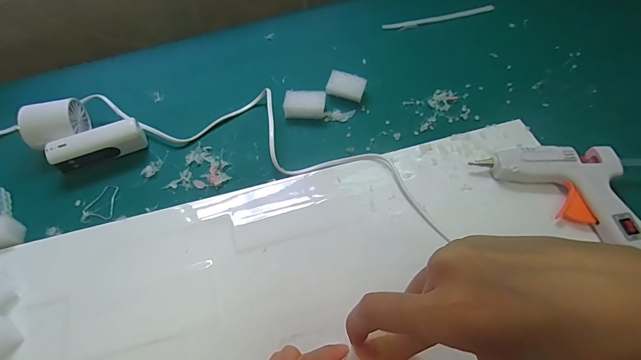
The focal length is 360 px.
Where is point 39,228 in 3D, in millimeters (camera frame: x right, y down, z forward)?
(-294, 51, 357)

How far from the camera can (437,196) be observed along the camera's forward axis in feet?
1.23

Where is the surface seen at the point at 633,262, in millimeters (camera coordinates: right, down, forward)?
(116, 31, 142)

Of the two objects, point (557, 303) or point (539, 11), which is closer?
point (557, 303)

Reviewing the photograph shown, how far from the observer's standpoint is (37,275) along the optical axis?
0.32 meters

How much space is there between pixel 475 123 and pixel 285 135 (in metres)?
0.23

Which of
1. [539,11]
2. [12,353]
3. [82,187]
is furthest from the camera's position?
[539,11]

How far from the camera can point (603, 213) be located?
1.142ft

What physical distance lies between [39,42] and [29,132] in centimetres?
29.6

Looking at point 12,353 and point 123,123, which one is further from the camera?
point 123,123

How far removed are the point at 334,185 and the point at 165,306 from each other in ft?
0.65

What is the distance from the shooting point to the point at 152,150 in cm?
41.2

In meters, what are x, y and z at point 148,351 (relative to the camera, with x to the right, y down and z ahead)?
(-0.146, 0.144, 0.297)

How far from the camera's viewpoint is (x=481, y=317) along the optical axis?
0.446ft

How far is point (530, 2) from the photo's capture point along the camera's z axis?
1.837 feet

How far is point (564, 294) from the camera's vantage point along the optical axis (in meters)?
0.14

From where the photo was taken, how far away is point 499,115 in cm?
43.6

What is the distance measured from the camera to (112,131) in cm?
37.9

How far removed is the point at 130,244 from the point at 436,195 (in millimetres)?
311

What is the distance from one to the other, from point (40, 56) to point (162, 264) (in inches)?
19.55

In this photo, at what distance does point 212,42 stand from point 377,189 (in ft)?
1.27

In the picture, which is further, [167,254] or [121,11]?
[121,11]

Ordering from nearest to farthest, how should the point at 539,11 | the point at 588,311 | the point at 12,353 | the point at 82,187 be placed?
1. the point at 588,311
2. the point at 12,353
3. the point at 82,187
4. the point at 539,11
